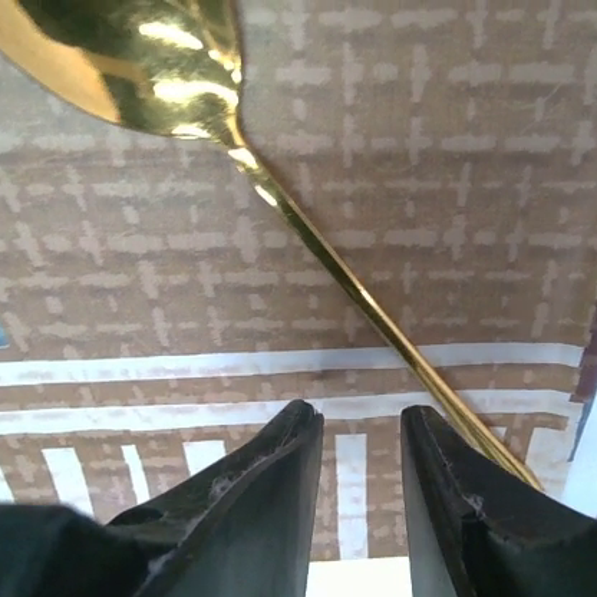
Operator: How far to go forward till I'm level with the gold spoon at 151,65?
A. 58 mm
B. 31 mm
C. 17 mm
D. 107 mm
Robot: B. 31 mm
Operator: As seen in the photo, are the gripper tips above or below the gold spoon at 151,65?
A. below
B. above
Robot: A. below
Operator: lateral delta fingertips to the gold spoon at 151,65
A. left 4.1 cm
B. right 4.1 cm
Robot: A. left 4.1 cm
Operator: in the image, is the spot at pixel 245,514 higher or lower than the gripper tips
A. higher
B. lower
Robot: B. lower
